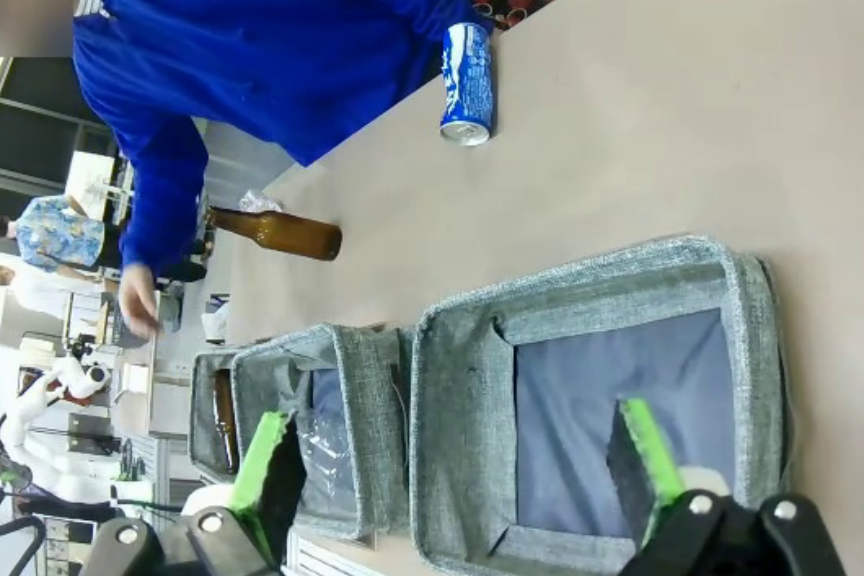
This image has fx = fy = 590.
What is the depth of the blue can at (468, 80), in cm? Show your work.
Actual size ≈ 13.4 cm
Endpoints: (468, 23), (468, 146)
Apparent size = 146 − 23 = 123 px
Depth = focal length × actual size / apparent size = 590 × 13.4 / 123 = 64.3 cm
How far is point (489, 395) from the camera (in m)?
0.513
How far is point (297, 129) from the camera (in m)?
0.901
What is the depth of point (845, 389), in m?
0.291
